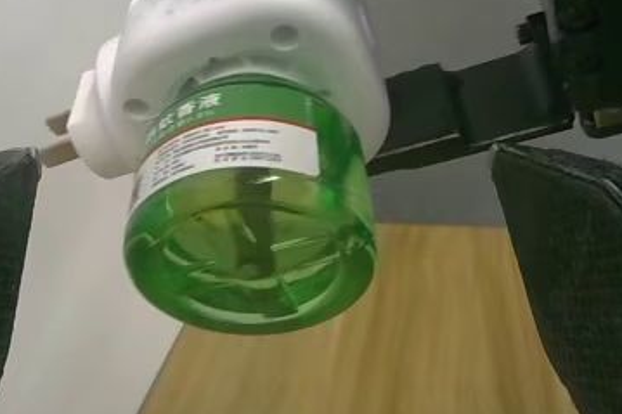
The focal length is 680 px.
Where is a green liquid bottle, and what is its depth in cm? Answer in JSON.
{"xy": [281, 205], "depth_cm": 10.6}
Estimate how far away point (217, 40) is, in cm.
12.3
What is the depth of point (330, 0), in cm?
12.3
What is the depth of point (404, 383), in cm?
40.9
